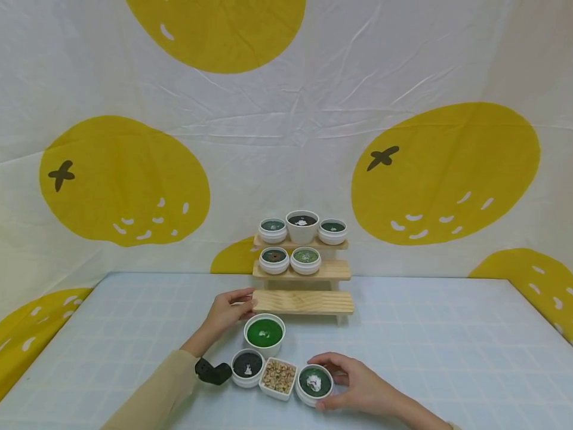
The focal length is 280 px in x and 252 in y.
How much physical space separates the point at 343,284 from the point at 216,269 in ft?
1.052

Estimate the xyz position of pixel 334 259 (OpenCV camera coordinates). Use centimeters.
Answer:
(10.2, 10.7, 60.6)

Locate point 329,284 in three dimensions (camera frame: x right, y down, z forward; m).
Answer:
(0.104, 0.186, 0.677)

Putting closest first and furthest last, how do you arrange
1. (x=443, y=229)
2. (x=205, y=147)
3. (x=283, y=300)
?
(x=205, y=147), (x=283, y=300), (x=443, y=229)

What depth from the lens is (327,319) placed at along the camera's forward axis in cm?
59.2

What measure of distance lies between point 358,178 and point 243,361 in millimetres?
429

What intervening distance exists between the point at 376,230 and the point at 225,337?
0.404 m

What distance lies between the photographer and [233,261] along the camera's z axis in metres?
0.679

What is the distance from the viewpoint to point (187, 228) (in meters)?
0.622

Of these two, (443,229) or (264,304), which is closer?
(264,304)

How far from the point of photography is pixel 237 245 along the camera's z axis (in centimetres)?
65.3

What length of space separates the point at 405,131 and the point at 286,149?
0.210m

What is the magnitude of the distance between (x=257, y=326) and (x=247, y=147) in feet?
1.232

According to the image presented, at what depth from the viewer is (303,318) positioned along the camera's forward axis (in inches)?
23.05

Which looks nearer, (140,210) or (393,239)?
(140,210)

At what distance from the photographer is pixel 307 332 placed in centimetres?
56.3

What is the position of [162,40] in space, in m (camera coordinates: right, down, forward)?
(-0.186, -0.291, 0.402)

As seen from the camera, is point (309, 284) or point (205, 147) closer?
point (205, 147)

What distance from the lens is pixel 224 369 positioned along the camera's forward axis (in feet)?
1.449

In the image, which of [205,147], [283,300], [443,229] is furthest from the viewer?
[443,229]

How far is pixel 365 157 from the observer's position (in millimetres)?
527

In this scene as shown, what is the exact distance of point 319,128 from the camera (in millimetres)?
497

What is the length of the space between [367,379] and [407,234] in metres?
0.339
